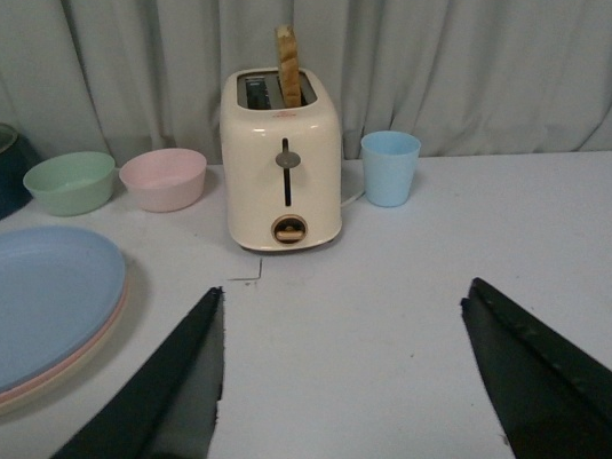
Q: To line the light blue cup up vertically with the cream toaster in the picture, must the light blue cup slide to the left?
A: yes
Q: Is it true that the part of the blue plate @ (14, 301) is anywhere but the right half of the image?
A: yes
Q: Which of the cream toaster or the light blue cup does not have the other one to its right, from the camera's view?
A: the light blue cup
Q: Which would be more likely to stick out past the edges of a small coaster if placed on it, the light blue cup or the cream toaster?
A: the cream toaster
